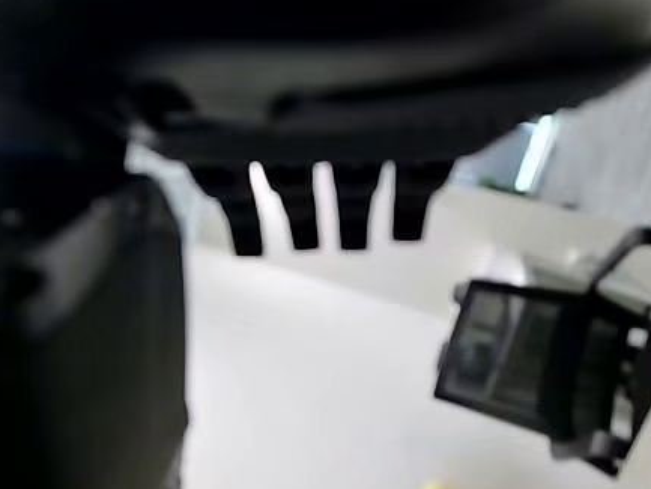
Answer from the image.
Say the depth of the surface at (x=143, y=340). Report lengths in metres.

0.079 metres.

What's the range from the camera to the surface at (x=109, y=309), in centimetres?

7.1 centimetres.

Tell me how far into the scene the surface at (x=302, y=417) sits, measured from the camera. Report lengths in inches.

46.5 inches.

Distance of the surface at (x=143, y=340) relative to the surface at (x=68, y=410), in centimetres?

1.6 centimetres.

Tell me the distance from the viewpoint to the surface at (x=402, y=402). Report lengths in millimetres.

1289 millimetres.

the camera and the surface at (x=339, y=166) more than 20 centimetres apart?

No.

